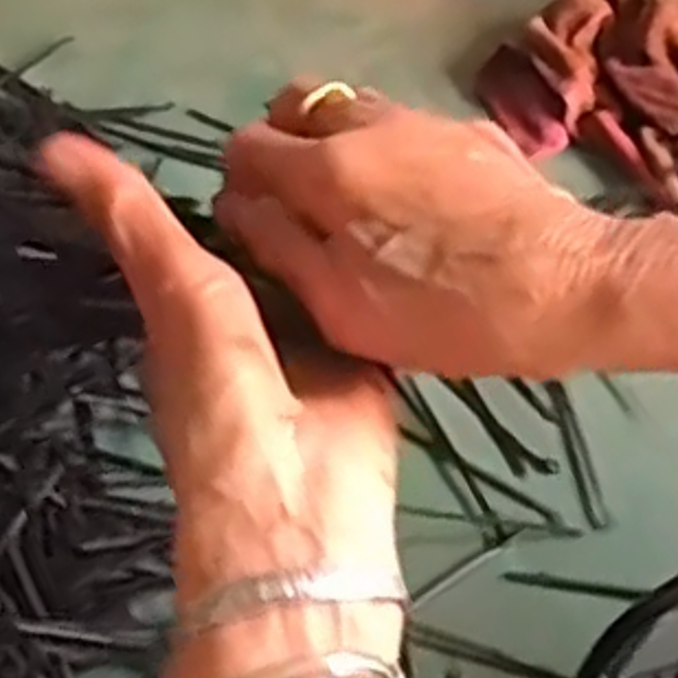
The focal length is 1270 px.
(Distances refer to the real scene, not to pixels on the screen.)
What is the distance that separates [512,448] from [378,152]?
0.269m

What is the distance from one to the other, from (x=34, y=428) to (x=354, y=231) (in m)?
0.280

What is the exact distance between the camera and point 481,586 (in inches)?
21.59

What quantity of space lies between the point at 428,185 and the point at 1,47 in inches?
19.34

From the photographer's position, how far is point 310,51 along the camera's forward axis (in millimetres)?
770

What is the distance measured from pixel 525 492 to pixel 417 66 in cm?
30.4

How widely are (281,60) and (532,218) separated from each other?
443mm

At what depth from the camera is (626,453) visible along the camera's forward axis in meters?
0.582

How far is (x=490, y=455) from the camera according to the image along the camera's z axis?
0.585 metres

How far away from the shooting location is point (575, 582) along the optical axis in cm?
55.1

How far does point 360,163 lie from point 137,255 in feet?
0.215

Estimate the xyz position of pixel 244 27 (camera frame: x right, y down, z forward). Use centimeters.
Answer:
(-5.9, -19.3, 78.1)

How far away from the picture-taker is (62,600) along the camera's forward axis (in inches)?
19.85

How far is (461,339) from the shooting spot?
1.080ft

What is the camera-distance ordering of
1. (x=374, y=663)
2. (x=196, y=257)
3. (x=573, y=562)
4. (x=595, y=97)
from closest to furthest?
(x=374, y=663), (x=196, y=257), (x=573, y=562), (x=595, y=97)

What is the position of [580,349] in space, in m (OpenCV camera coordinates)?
(0.061, 0.003, 0.320)

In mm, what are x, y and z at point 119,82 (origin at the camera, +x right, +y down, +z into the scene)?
(-129, -151, 744)

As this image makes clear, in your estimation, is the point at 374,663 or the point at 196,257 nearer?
the point at 374,663

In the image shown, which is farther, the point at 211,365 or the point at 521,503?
the point at 521,503

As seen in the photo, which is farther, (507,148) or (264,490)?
(507,148)

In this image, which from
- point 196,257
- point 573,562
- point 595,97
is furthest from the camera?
point 595,97

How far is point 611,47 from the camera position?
741 mm

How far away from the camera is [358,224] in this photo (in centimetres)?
34.1
